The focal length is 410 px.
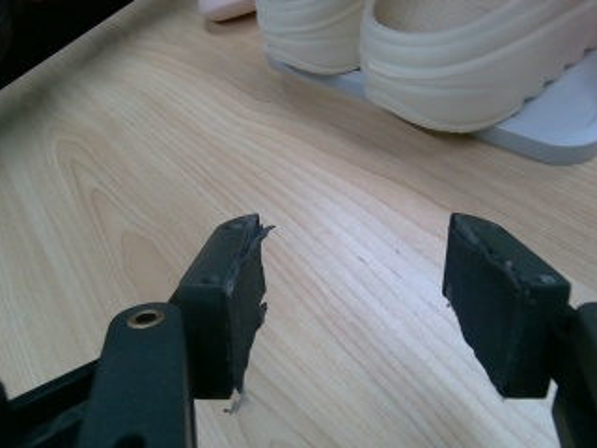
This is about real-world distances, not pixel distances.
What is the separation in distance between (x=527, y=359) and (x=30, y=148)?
15.85 inches

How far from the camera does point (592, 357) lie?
0.058 meters

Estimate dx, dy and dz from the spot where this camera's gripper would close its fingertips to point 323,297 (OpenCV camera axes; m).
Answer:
(-0.004, 0.028, 0.076)

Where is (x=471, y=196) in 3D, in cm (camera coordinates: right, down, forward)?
(8.4, -1.3, 19.1)

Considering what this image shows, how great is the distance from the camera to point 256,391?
173 millimetres

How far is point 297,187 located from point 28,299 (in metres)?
0.175

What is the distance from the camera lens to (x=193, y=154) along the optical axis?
28.0 centimetres

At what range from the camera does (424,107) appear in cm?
18.6

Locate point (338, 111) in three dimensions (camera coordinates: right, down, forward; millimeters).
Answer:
(26, -72, 258)

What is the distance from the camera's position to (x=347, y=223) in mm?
207

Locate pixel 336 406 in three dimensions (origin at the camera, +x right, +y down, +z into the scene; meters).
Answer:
(0.015, 0.072, 0.159)

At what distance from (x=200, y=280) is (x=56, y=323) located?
0.203 meters

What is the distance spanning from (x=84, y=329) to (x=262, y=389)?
0.112m

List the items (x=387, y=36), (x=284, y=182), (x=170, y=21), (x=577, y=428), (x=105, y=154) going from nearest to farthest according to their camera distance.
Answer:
(x=577, y=428), (x=387, y=36), (x=284, y=182), (x=105, y=154), (x=170, y=21)

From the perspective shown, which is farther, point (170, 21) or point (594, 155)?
point (170, 21)

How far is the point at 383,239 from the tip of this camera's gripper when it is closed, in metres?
0.086

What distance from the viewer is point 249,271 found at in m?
0.084

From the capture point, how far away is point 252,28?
1.158ft

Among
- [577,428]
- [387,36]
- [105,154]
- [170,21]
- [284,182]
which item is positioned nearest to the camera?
[577,428]

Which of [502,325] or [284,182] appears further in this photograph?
[284,182]

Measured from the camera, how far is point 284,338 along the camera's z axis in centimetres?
18.2

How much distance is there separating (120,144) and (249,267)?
271 mm

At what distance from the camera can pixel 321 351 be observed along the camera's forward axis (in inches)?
6.82

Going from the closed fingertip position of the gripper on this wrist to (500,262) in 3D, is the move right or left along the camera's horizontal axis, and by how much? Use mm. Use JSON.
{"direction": "right", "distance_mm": 24}

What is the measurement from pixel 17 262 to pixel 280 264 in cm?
18.9

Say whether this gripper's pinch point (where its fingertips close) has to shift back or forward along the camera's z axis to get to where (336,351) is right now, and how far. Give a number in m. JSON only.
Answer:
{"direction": "forward", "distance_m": 0.059}

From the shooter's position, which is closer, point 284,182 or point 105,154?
point 284,182
